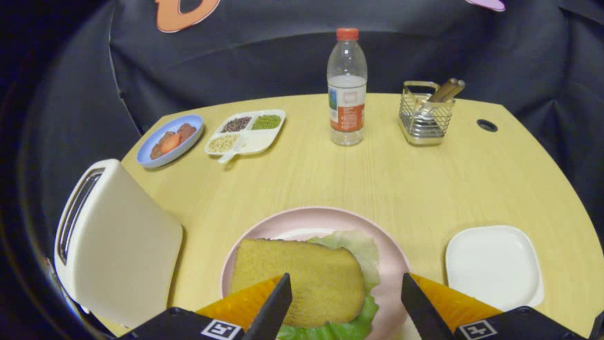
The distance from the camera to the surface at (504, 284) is 14.0 cm.
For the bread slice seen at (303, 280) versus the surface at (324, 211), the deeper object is the surface at (324, 211).
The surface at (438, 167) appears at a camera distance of 31.5 cm.
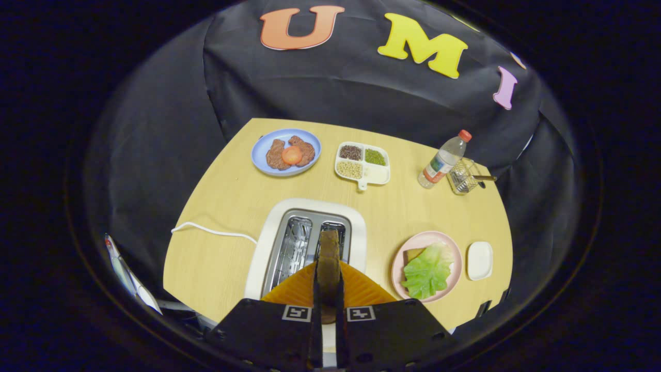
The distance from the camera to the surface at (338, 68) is 46.9 cm.
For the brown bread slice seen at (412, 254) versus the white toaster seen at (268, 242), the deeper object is the brown bread slice.
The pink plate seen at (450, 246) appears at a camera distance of 32.1 cm.
